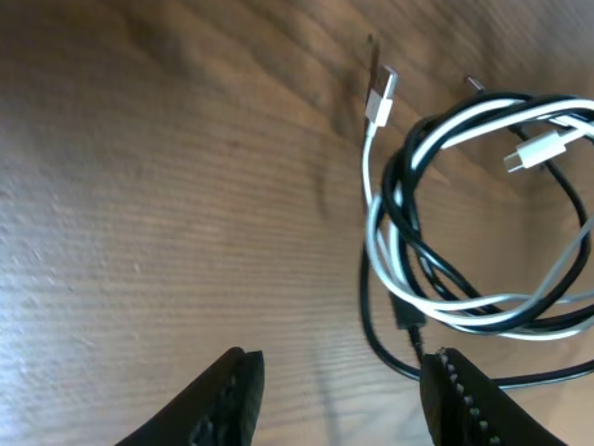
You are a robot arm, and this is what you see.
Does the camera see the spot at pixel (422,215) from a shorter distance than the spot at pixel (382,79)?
no
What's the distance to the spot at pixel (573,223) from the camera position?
47.1 cm
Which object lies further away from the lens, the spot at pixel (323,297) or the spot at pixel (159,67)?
the spot at pixel (323,297)
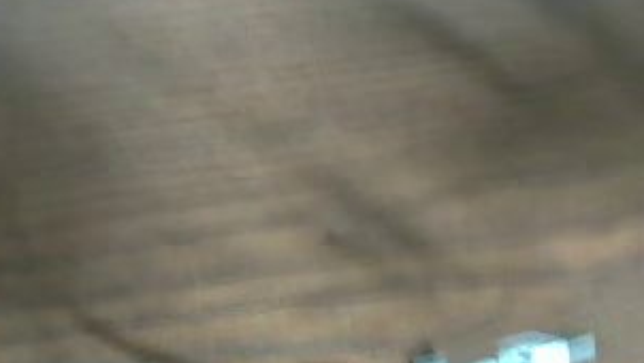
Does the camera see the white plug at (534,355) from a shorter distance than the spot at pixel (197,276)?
no
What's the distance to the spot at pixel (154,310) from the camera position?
22.7 cm
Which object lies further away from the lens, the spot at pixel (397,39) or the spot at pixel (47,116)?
the spot at pixel (397,39)
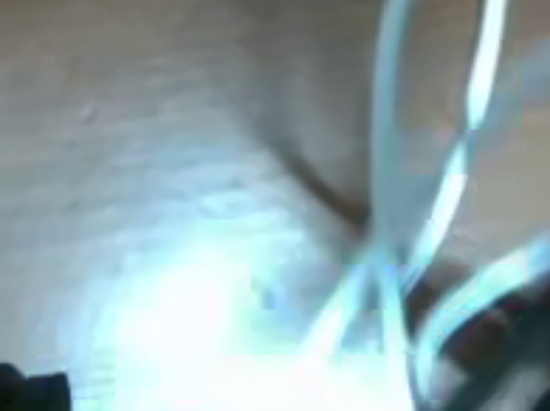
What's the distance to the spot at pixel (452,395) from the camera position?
19.4 cm
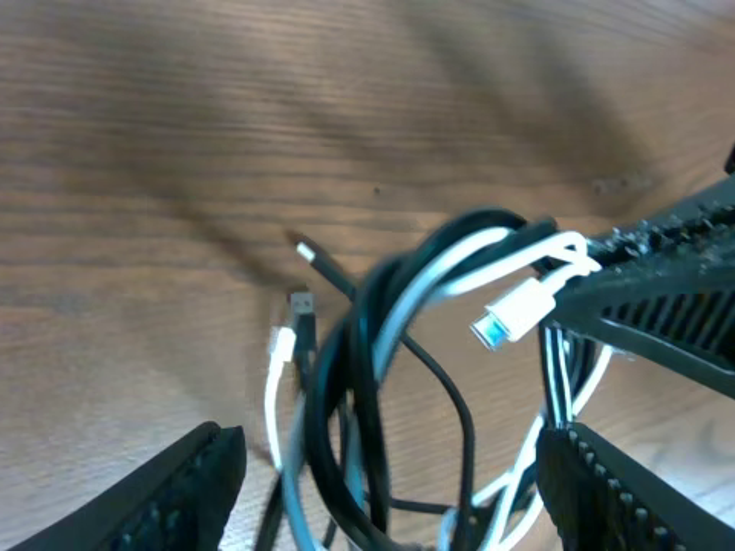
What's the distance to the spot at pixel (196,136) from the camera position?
27.1 cm
